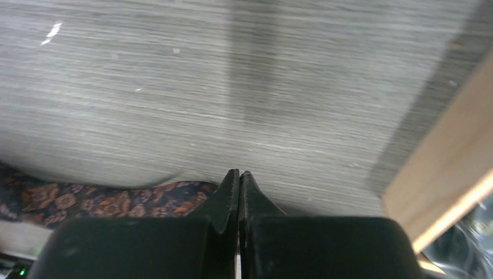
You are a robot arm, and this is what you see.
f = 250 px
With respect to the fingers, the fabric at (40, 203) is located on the left.
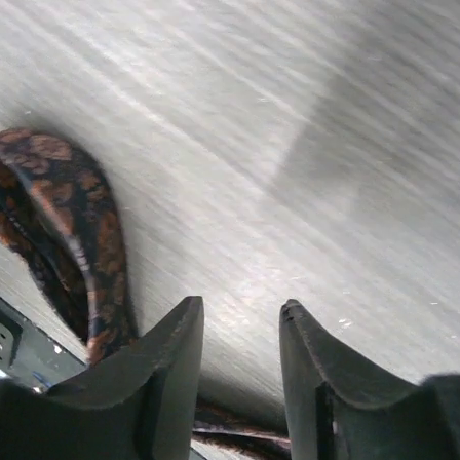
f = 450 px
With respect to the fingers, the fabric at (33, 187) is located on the left.
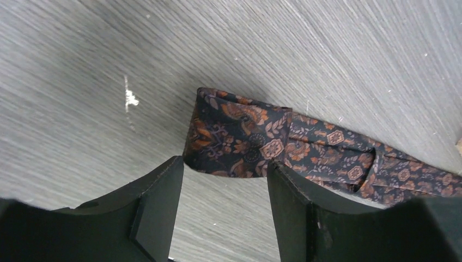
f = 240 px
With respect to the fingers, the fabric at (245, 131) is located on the right.
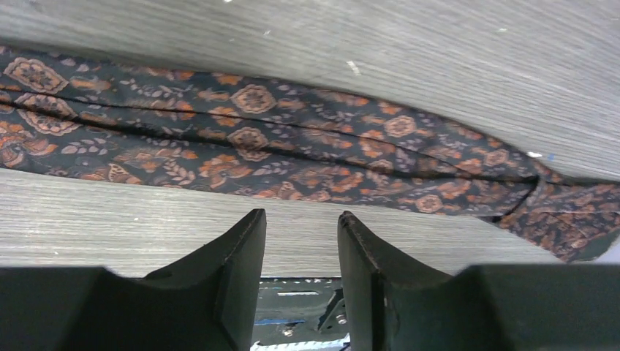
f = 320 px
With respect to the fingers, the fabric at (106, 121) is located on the left.
